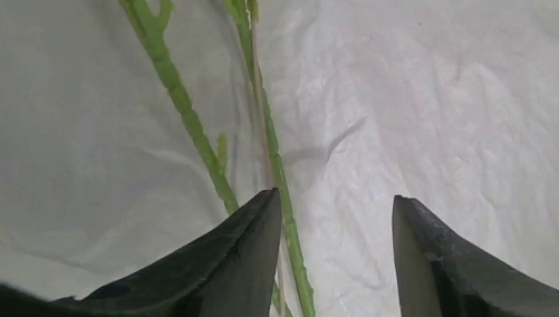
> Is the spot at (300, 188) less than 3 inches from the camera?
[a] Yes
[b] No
b
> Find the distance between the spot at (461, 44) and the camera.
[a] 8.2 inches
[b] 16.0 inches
a
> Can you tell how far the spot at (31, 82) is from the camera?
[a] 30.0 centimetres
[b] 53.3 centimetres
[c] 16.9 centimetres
c
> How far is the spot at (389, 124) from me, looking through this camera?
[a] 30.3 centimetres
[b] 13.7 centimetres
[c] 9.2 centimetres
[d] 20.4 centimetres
d
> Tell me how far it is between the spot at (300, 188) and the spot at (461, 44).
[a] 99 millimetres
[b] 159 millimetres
a
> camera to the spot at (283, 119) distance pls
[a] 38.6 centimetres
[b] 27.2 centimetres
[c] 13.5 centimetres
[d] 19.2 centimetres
d
